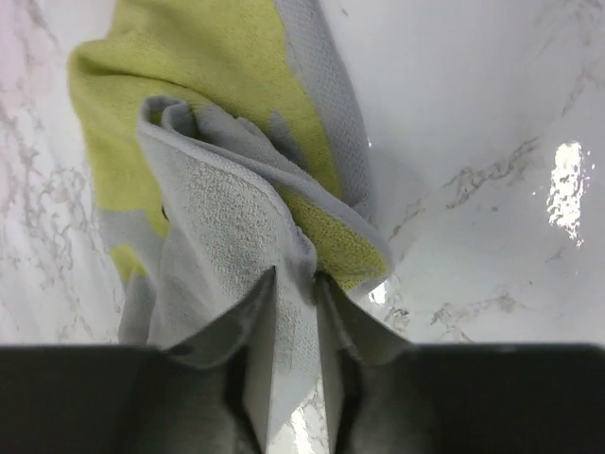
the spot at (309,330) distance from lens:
16.4 centimetres
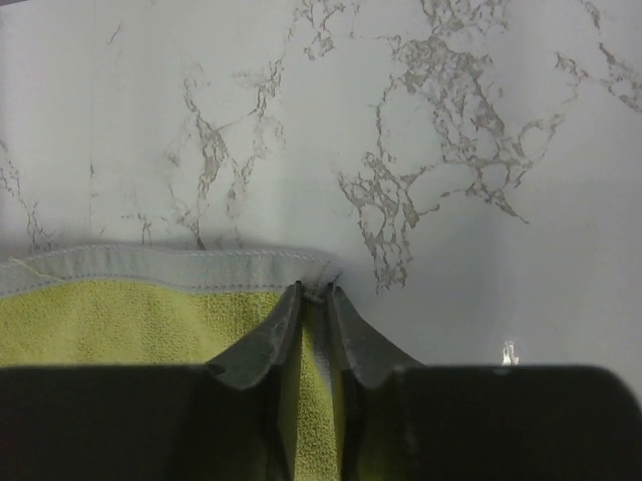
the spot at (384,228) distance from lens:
14.7 centimetres
